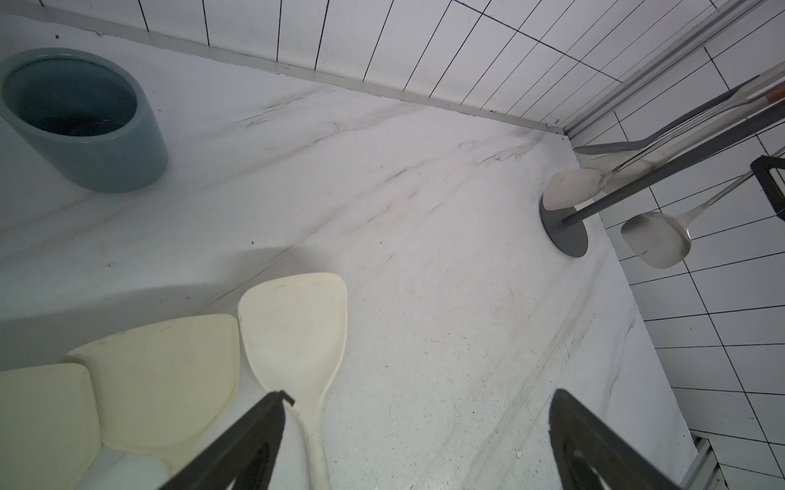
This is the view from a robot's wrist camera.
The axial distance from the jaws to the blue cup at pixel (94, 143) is 13.5 centimeters.
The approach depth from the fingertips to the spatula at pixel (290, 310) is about 13.4 centimeters.
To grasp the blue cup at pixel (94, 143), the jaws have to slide left.
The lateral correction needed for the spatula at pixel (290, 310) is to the left.
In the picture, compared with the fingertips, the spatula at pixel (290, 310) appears higher.
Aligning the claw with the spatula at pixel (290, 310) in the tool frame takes 10.4 centimeters to the left and 7.2 centimeters down.
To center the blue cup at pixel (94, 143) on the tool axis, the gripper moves 21.3 centimeters to the left and 6.2 centimeters up.
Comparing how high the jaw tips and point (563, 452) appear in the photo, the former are higher.
